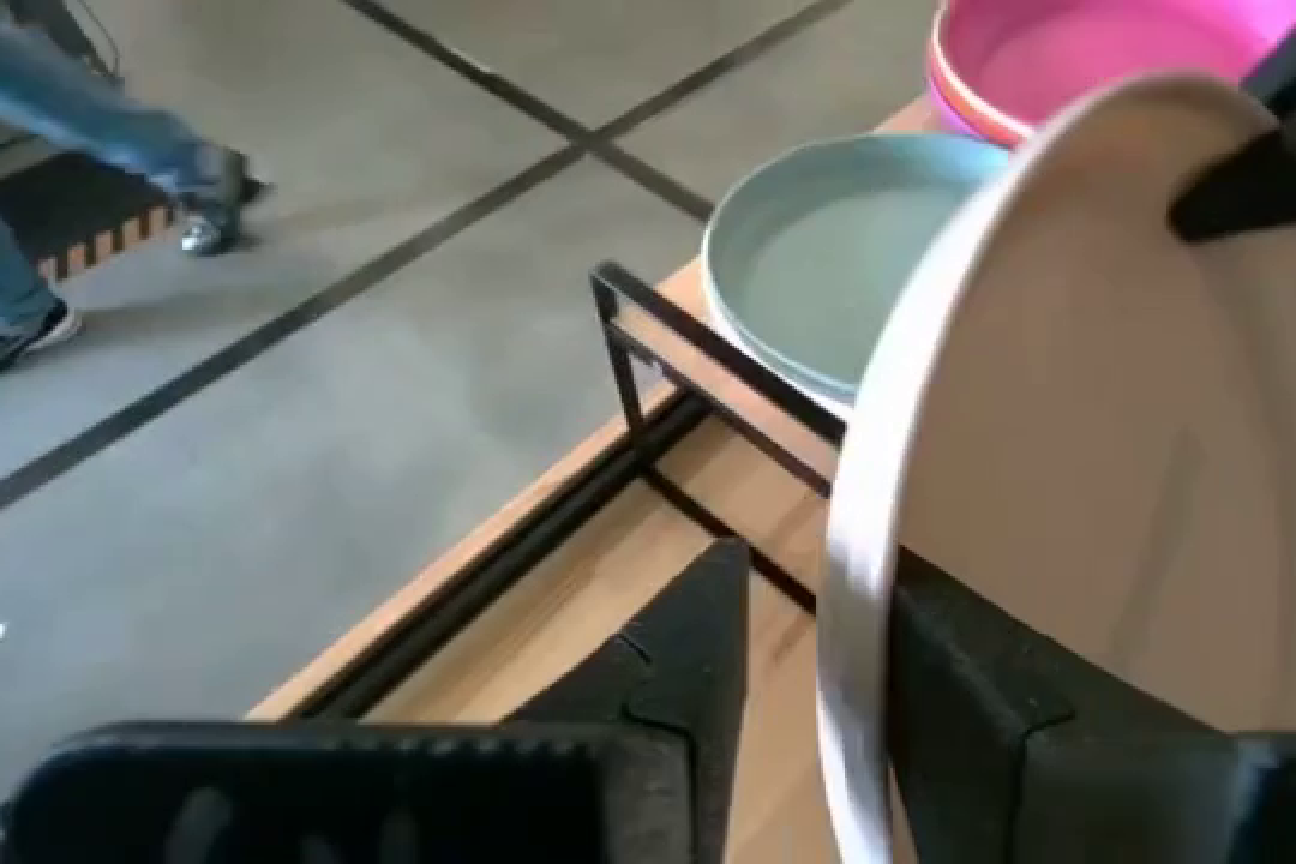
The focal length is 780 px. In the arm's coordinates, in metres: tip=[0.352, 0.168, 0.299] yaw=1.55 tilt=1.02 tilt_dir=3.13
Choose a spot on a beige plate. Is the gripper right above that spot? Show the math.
Beige plate: pixel (1114, 447)
Spot straight below the gripper: (816, 574)
Gap right in the picture ≈ 0.065 m
Gap up in the picture ≈ 0.043 m
Picture right, in the arm's axes = (cos(yaw), sin(yaw)) = (cos(1.55), sin(1.55)) = (0.021, 1.000)
Picture up, in the arm's axes = (-sin(yaw), cos(yaw)) = (-1.000, 0.021)
Move = gap right · picture right + gap up · picture up = 0.065 · (0.021, 1.000) + 0.043 · (-1.000, 0.021) = (-0.042, 0.066) m
New position = tip + move = (0.352, 0.168) + (-0.042, 0.066) = (0.310, 0.234) m
Distance to move = √((-0.042)² + 0.066²) = 0.078 m
Lined up (within 0.02 m)? 0.078 ≥ 0.02, so no
